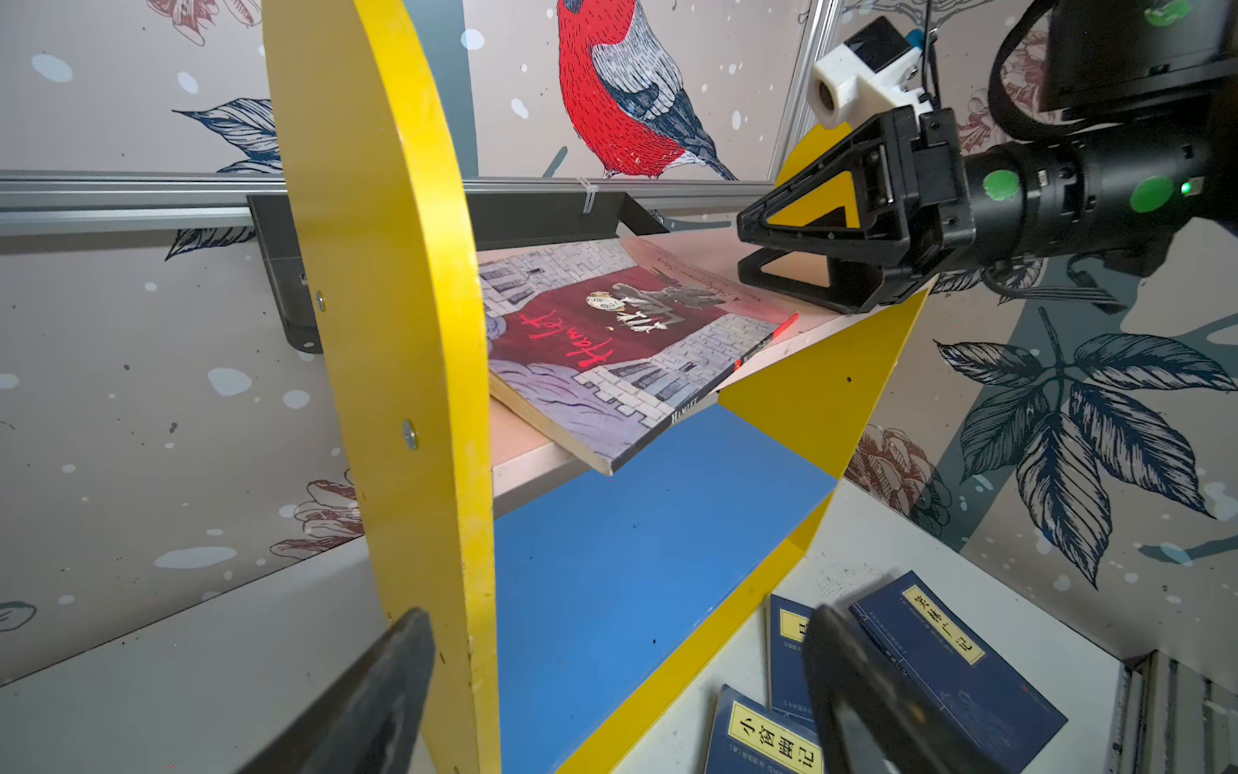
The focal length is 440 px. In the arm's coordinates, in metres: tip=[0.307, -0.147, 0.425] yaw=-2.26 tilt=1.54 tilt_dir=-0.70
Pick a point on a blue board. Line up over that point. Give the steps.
Blue board: at (621, 557)
Spot straight below the gripper: below the picture
Error right in the picture ≈ 0.033 m
Error up in the picture ≈ 0.245 m
Picture right, in the arm's axes = (cos(yaw), sin(yaw)) = (cos(-2.26), sin(-2.26)) = (-0.636, -0.772)
Picture up, in the arm's axes = (-sin(yaw), cos(yaw)) = (0.772, -0.636)
Move = error right × picture right + error up × picture up = 0.033 × (-0.636, -0.772) + 0.245 × (0.772, -0.636) = (0.168, -0.181) m
Goal = tip + move = (0.307, -0.147) + (0.168, -0.181) = (0.475, -0.328) m
Length of the move = √(0.168² + (-0.181)²) = 0.247 m
Lined up to begin with (within 0.02 m)? 0.247 ≥ 0.02, so no
